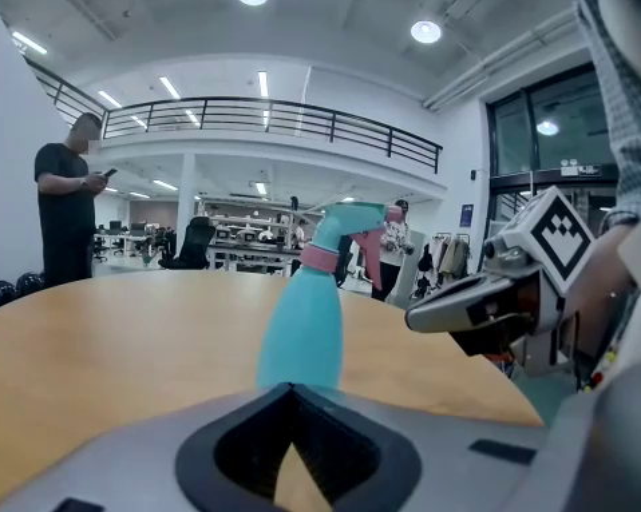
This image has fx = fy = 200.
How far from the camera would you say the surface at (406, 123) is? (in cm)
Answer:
roughly 378.2 cm
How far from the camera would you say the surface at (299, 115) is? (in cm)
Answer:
roughly 361.3 cm
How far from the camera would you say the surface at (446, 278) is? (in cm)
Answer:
roughly 355.5 cm
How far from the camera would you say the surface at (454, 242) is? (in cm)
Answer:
roughly 345.7 cm
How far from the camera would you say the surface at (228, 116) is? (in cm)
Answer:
roughly 351.3 cm
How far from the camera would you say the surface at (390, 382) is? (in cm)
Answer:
roughly 22.7 cm
